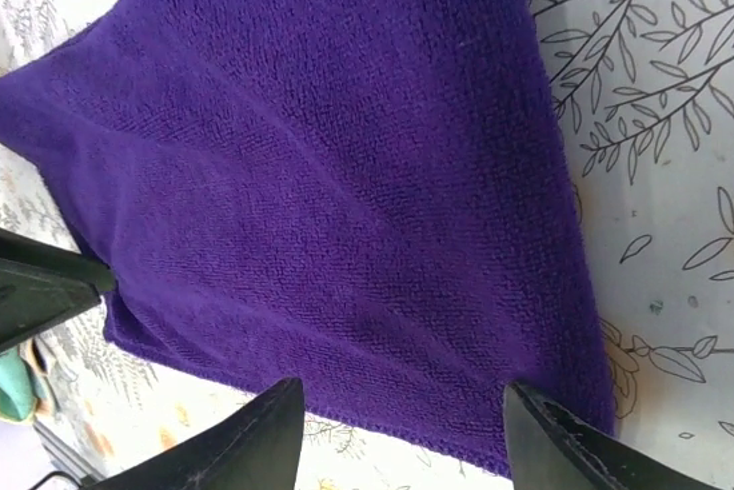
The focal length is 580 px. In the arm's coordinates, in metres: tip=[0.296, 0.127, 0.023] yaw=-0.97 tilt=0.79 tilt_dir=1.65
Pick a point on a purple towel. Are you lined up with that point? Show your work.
Purple towel: at (294, 146)
Spot straight below the gripper: (445, 358)
Gap right in the picture ≈ -0.054 m
Gap up in the picture ≈ 0.050 m
Picture right, in the arm's axes = (cos(yaw), sin(yaw)) = (cos(-0.97), sin(-0.97)) = (0.565, -0.825)
Picture up, in the arm's axes = (-sin(yaw), cos(yaw)) = (0.825, 0.565)
Move = gap right × picture right + gap up × picture up = -0.054 × (0.565, -0.825) + 0.050 × (0.825, 0.565) = (0.011, 0.073) m
New position = tip + move = (0.296, 0.127) + (0.011, 0.073) = (0.307, 0.200) m
Length of the move = √(0.011² + 0.073²) = 0.074 m
Lined up (within 0.02 m)? 0.074 ≥ 0.02, so no
